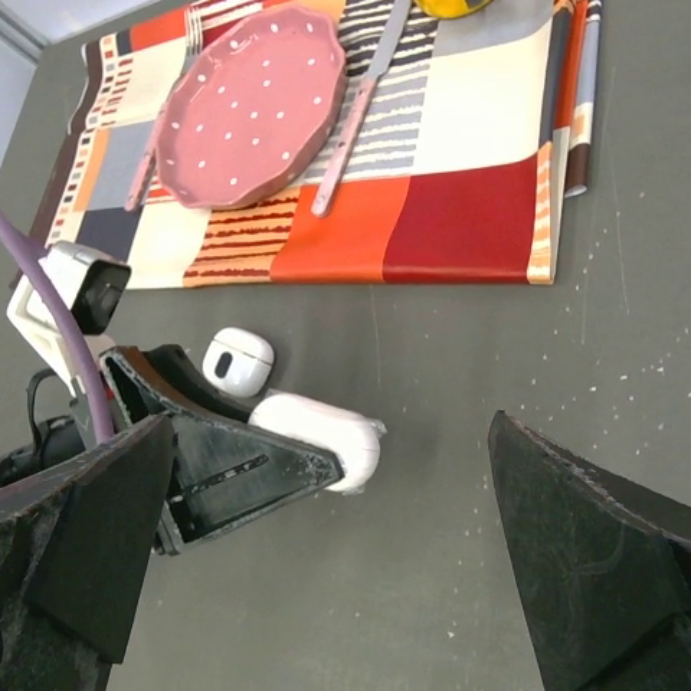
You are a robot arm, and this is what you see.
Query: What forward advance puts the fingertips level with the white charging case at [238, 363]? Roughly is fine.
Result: 0.16 meters
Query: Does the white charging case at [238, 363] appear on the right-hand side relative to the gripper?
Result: no
